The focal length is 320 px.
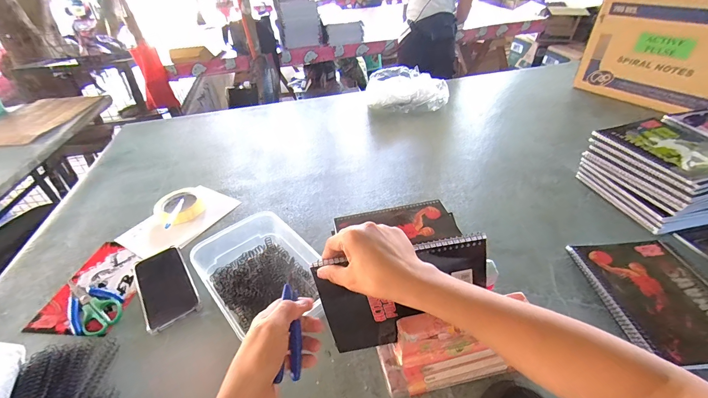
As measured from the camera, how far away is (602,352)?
254mm

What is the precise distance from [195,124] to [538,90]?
1.23m

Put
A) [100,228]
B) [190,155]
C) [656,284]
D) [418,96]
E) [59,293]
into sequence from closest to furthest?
[656,284], [59,293], [100,228], [190,155], [418,96]

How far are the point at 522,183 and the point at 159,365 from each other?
2.568 feet

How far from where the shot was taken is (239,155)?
927mm

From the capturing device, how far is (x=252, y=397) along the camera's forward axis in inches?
10.34

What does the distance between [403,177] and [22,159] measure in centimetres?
173.4

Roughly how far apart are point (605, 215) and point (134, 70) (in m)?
2.46

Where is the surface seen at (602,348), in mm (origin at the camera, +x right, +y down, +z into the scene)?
(202, 121, 256)

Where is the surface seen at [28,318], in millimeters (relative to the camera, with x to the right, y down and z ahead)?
(-548, 201, 532)

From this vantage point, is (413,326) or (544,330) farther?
(413,326)

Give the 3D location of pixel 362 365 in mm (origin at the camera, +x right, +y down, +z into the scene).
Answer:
(11, 231, 440)

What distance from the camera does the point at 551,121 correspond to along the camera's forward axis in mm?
1020

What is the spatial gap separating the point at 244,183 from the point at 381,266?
2.007 ft

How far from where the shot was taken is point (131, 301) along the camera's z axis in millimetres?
536

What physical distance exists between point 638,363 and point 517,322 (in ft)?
0.29

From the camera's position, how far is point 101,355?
1.509 feet

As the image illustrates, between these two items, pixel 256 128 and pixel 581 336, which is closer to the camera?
pixel 581 336

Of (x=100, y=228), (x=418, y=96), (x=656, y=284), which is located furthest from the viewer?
(x=418, y=96)

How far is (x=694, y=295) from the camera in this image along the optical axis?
455 millimetres

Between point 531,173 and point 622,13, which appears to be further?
point 622,13

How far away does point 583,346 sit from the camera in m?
0.26

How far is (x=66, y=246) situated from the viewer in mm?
666
